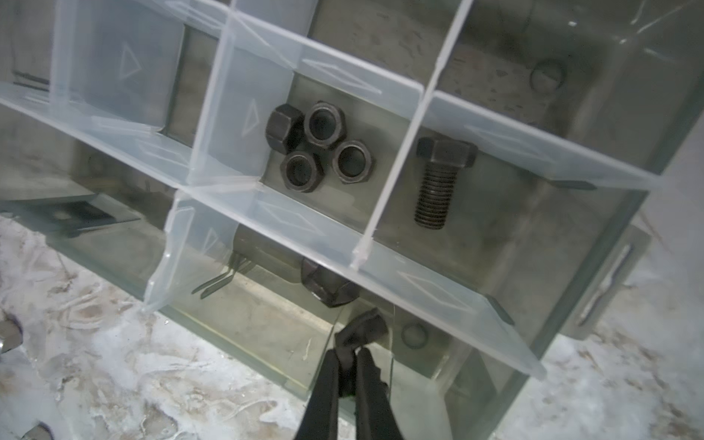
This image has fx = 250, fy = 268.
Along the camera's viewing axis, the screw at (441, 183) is 0.118m out.
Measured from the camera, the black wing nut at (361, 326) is 0.097m away.
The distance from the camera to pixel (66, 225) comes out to 0.140m.
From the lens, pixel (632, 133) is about 0.118m away.
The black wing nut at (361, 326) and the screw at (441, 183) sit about 0.070m from each other.
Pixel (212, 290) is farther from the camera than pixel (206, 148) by 0.050m.
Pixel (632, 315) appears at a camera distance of 0.129m.
